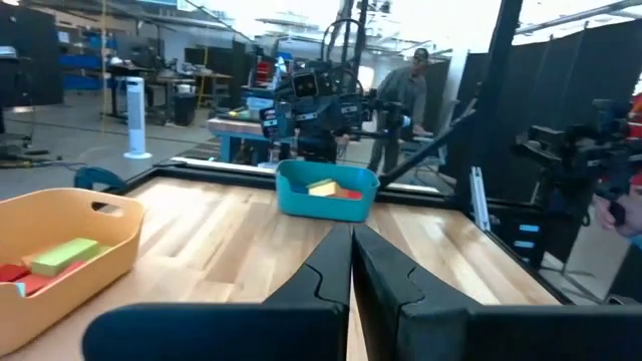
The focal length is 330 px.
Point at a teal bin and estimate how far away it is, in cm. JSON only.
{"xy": [299, 173], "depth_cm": 72.5}
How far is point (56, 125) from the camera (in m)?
4.360
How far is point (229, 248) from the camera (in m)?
0.490
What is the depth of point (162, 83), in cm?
465.1
